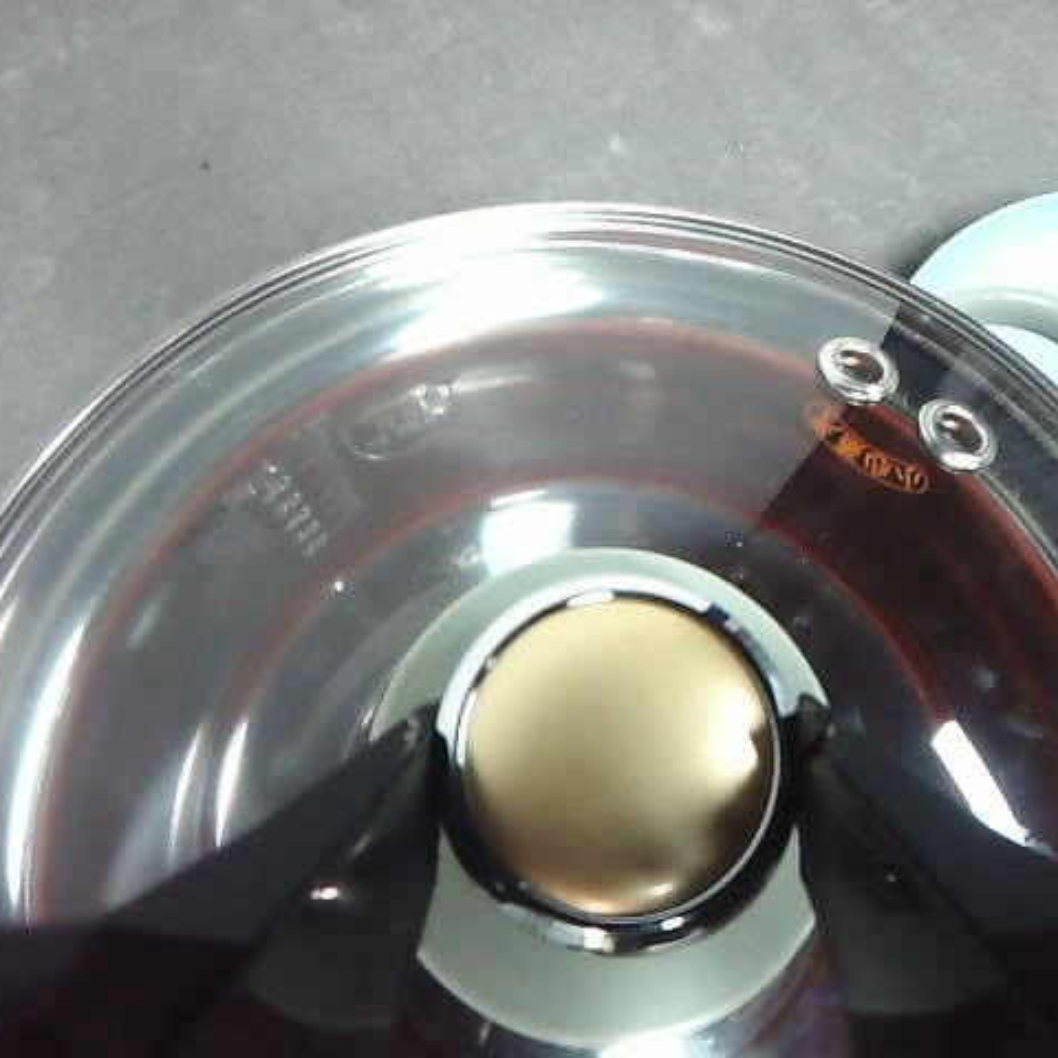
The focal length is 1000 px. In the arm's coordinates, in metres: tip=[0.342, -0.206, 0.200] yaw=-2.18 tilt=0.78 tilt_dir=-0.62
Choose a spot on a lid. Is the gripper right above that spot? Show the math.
Lid: pixel (477, 450)
Spot straight below the gripper: (617, 732)
Gap right in the image ~ -0.028 m
Gap up in the image ~ 0.067 m
Image right, in the arm's axes = (cos(yaw), sin(yaw)) = (cos(-2.18), sin(-2.18)) = (-0.572, -0.820)
Image up, in the arm's axes = (-sin(yaw), cos(yaw)) = (0.820, -0.572)
Move = gap right * image right + gap up * image up = -0.028 * (-0.572, -0.820) + 0.067 * (0.820, -0.572) = (0.071, -0.015) m
Goal = tip + move = (0.342, -0.206) + (0.071, -0.015) = (0.413, -0.221) m
Length of the move = sqrt(0.071**2 + (-0.015)**2) = 0.073 m
Lined up (within 0.02 m)? 0.073 >= 0.02, so no
